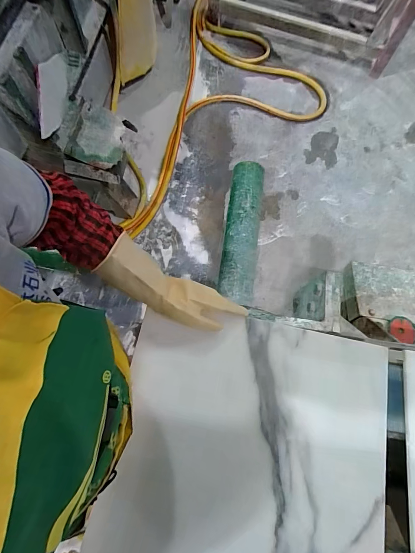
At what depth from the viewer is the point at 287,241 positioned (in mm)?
1434

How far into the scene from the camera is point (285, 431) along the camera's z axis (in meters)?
0.497

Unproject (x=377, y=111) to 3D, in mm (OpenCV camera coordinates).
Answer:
(920, -896, 1600)

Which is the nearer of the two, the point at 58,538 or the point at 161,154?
the point at 58,538

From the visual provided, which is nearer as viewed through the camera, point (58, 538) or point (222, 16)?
point (58, 538)

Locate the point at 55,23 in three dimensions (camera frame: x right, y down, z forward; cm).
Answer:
(-52.7, -87.8, 102.4)

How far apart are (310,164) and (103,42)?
1174 millimetres

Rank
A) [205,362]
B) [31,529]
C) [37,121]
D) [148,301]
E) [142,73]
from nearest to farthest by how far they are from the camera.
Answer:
1. [31,529]
2. [148,301]
3. [205,362]
4. [37,121]
5. [142,73]

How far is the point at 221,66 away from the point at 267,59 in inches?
10.28

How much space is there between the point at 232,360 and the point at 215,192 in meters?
1.126

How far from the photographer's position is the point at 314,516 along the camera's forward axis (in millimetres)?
467

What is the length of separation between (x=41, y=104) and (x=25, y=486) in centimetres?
116.0

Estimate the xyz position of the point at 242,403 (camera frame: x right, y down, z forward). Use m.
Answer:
(0.059, 0.219, 0.508)

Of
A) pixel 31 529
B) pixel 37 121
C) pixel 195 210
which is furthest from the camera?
pixel 195 210

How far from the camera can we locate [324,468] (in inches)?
19.14

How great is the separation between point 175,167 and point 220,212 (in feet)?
1.114

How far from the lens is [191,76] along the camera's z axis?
1.683 m

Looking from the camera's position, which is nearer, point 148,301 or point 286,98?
point 148,301

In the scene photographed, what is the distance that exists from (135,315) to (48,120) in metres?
0.791

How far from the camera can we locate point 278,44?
1711 millimetres

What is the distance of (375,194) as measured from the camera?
1.511 meters

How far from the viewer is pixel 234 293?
67.6cm

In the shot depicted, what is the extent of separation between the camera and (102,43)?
1411mm
